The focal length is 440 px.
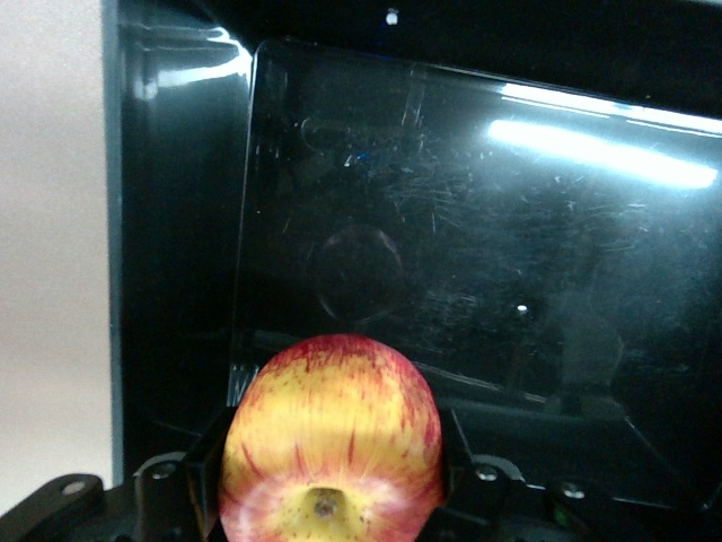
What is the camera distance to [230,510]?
118mm

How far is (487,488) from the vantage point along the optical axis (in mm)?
105

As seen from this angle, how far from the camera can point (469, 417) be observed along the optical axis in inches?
9.79

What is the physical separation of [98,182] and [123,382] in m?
0.126

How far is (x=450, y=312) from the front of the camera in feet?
0.754

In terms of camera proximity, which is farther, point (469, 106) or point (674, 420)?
point (674, 420)

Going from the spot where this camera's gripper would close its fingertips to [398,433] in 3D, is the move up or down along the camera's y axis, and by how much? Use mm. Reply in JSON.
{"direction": "up", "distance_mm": 20}

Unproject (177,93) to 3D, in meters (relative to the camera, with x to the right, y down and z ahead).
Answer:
(-0.059, -0.058, 0.138)

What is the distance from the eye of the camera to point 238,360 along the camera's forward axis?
241 mm

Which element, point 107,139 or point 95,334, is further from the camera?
point 95,334

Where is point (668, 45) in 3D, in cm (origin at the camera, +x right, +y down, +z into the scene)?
(11.1, -8.4, 15.8)

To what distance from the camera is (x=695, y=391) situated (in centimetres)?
24.1

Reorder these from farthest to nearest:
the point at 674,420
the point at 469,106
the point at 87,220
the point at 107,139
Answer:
1. the point at 674,420
2. the point at 87,220
3. the point at 469,106
4. the point at 107,139

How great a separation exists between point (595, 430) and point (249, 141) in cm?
24.5

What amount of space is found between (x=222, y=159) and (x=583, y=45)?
151 millimetres

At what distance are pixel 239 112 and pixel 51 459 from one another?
24.2 centimetres

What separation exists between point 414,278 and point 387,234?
27 mm

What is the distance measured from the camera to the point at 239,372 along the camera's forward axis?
0.243 meters

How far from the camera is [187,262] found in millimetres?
167

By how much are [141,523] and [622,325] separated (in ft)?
0.760

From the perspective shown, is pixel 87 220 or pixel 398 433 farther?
pixel 87 220

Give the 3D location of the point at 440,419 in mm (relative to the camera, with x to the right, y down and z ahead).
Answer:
(25, 47, 144)

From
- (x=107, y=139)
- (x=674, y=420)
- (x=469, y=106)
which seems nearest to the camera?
(x=107, y=139)

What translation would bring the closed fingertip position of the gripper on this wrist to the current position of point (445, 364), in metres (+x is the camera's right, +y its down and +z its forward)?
(0.054, -0.014, 0.075)

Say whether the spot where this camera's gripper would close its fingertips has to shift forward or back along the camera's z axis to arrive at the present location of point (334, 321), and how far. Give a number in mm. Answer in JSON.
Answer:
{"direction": "forward", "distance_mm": 69}

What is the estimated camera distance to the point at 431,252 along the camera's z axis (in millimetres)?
220

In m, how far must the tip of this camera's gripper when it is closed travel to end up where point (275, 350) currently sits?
0.086
